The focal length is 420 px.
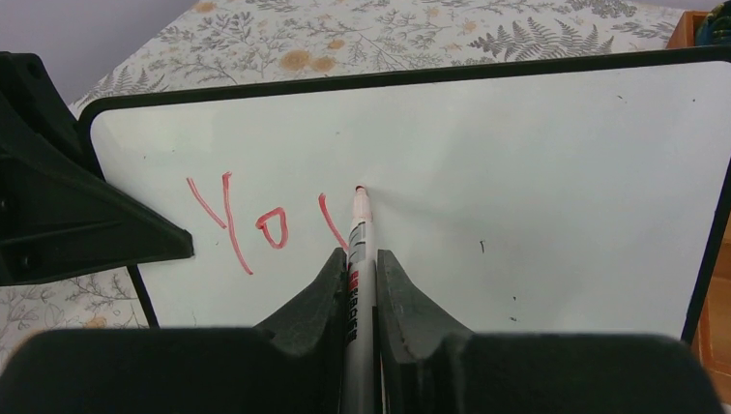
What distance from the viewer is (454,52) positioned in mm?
482

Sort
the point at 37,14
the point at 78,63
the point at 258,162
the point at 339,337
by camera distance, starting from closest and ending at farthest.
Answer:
the point at 339,337 < the point at 258,162 < the point at 37,14 < the point at 78,63

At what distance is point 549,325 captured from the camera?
21.9 centimetres

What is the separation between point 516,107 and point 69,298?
0.408m

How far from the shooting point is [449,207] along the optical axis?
0.193m

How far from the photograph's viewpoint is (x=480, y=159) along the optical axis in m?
0.181

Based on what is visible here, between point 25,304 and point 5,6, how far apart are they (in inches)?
14.17

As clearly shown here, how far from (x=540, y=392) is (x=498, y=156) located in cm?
15.9

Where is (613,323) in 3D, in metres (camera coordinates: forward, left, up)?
(0.213, -0.128, -0.060)

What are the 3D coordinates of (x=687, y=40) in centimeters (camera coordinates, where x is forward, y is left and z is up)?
(37.0, -28.8, 15.0)

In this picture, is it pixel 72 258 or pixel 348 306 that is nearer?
pixel 348 306

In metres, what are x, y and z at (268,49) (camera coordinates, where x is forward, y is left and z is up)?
(0.542, 0.126, 0.204)

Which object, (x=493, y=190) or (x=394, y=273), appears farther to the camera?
(x=493, y=190)

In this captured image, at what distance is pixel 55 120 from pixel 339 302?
7.51 inches

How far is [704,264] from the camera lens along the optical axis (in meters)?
0.193

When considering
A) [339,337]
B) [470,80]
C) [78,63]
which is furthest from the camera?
[78,63]

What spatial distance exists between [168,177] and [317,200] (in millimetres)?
74

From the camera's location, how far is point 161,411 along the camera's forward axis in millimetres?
30

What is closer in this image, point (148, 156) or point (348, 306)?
point (348, 306)

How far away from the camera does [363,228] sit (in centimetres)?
16.4

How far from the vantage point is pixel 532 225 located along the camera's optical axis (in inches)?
7.59

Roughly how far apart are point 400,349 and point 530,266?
155 millimetres

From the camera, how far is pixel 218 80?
1.713ft
